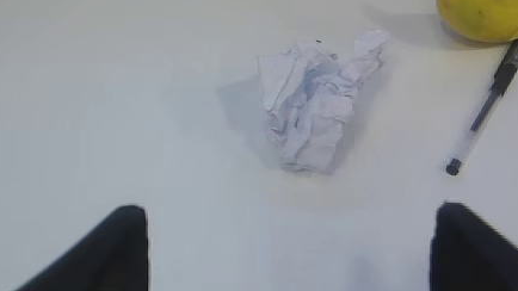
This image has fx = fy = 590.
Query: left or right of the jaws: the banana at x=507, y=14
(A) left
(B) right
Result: B
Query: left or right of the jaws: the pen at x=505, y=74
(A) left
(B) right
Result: B
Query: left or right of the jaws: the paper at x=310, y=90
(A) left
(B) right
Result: B
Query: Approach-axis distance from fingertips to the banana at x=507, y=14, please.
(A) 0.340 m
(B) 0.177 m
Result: A
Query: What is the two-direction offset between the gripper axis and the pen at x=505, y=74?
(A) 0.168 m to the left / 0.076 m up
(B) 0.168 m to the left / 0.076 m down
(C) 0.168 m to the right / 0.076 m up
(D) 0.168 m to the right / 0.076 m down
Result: D
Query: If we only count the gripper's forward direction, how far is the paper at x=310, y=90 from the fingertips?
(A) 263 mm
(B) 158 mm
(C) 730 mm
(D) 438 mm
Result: A
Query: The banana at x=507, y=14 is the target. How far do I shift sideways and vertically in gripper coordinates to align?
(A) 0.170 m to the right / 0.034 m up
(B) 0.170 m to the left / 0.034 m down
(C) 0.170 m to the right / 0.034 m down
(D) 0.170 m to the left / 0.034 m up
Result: C
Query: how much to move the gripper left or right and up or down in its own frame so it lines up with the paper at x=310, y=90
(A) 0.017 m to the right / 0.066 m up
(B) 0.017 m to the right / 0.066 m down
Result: B
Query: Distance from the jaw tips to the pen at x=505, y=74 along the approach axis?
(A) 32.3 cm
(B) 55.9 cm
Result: A
